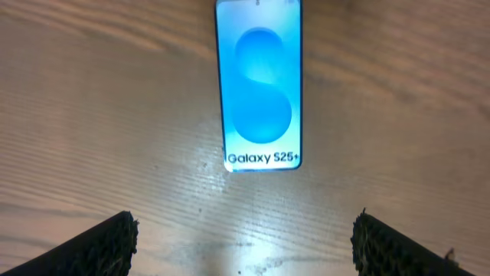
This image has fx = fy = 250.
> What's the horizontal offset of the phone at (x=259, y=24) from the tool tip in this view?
About 11 millimetres right, I think.
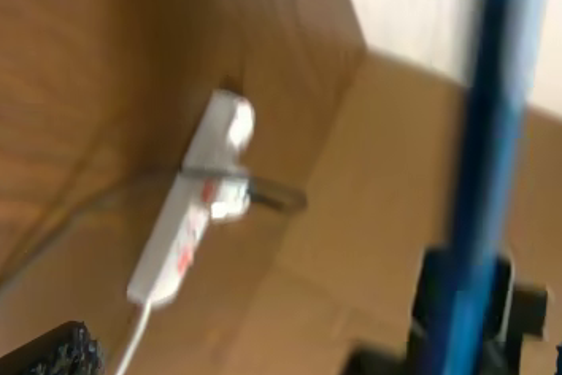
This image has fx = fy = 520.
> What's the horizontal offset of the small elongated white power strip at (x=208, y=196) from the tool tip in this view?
About 109 millimetres left, I think.
